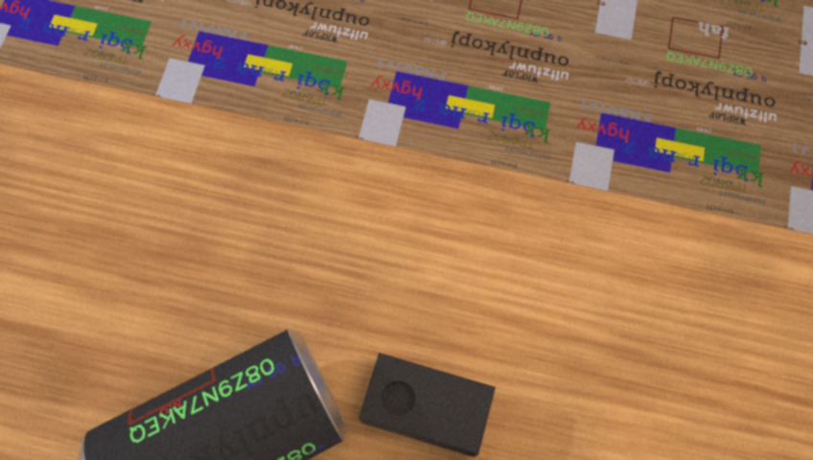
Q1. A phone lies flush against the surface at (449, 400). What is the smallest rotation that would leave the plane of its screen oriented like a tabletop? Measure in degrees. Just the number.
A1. 0

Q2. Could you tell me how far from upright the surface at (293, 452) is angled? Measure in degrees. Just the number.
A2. 30

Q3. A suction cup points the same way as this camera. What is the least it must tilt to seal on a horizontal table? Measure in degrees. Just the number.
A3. 19

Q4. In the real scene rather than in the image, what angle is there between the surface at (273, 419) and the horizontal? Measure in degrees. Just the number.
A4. 19

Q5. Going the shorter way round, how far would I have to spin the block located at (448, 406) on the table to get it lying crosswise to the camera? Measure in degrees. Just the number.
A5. 16

